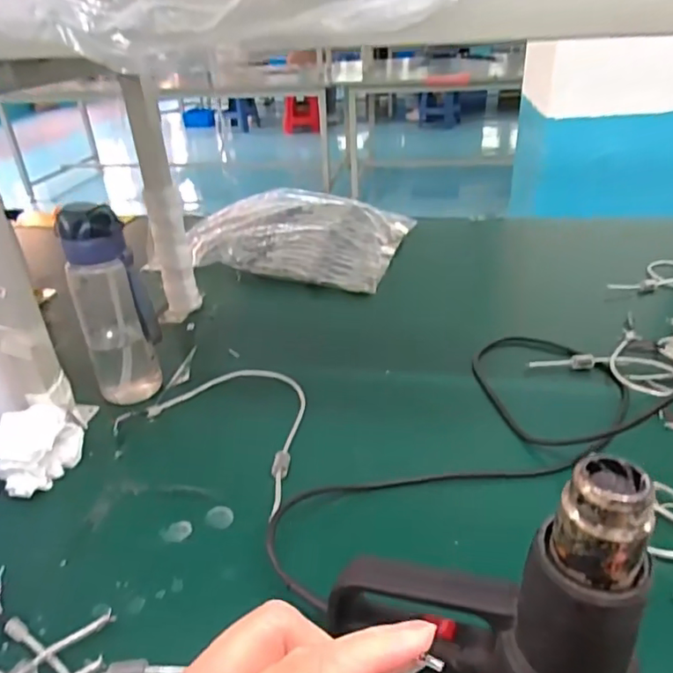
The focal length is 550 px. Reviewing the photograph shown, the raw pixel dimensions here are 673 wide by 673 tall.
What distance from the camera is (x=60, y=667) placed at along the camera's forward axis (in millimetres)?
394

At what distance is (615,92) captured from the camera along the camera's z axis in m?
1.616

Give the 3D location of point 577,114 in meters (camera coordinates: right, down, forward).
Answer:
(0.724, -0.669, 1.650)

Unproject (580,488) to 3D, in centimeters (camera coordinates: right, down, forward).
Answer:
(10.7, 6.7, 24.0)

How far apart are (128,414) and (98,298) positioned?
140 mm

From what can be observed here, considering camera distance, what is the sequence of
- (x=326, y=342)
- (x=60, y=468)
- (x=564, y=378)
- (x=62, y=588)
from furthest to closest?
(x=326, y=342) → (x=564, y=378) → (x=60, y=468) → (x=62, y=588)

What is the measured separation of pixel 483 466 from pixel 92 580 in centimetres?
43.2

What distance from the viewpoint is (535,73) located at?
1790 mm

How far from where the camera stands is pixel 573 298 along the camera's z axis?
6.520 feet

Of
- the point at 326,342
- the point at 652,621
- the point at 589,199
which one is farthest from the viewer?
the point at 589,199

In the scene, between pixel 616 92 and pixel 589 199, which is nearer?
pixel 616 92

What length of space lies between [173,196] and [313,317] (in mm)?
269

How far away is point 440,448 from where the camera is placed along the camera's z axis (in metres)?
0.667

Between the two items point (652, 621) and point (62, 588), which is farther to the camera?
point (62, 588)

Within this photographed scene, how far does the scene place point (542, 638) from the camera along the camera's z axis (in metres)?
0.274

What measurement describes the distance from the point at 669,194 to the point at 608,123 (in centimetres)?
30.3

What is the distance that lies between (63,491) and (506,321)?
1.851 m

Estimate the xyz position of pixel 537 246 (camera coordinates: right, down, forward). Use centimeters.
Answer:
(73.7, -33.0, 200.9)

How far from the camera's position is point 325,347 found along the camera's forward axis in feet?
2.483

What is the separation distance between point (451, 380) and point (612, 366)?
19.4cm

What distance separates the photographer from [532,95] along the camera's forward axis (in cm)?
179.9

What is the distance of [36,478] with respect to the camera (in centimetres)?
54.6

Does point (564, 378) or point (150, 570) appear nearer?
point (150, 570)
